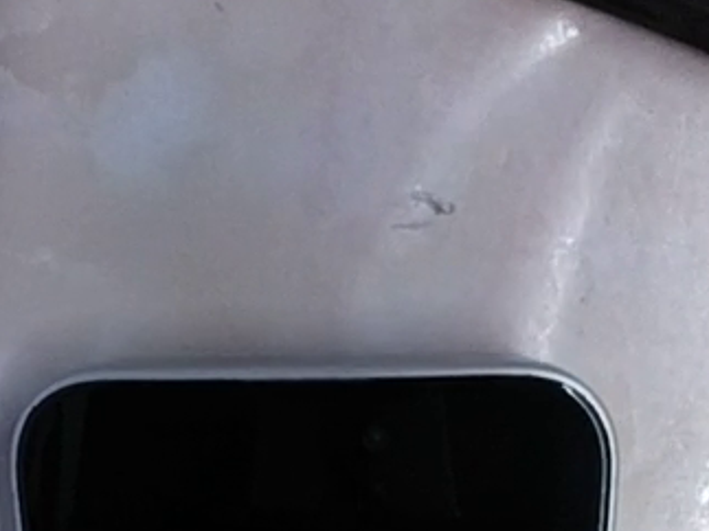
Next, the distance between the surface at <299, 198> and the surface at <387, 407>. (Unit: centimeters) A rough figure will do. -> 3 centimeters
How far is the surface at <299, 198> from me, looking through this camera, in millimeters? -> 96 millimeters
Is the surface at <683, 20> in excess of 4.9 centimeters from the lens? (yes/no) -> Yes
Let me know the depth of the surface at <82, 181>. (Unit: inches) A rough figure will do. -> 4 inches
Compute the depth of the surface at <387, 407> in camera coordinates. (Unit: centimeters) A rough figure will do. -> 8 centimeters
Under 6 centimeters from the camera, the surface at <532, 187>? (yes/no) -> No
